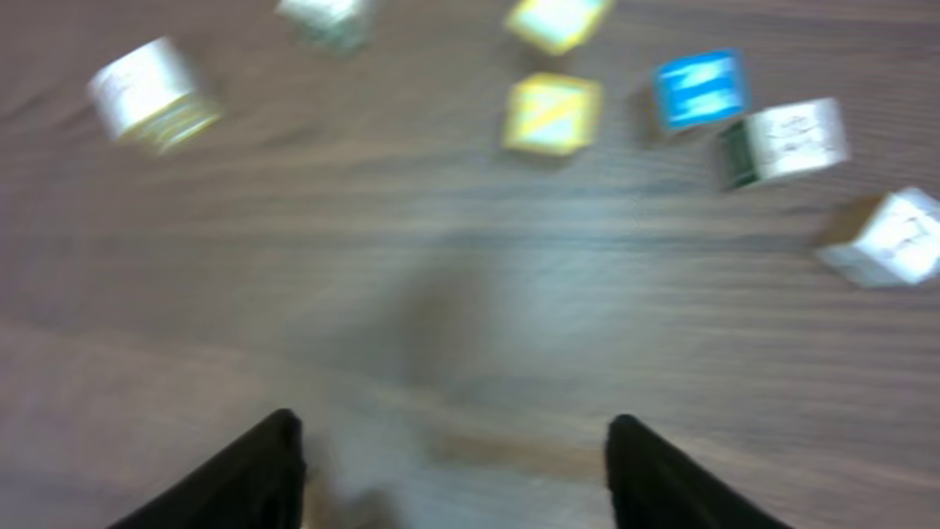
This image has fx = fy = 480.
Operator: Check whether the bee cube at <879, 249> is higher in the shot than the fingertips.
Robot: yes
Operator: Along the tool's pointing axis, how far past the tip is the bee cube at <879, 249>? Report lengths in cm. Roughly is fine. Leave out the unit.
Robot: 11
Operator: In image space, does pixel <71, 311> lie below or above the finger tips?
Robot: above
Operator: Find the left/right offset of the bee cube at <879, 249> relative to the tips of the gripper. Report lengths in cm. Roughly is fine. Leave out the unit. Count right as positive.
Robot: 17
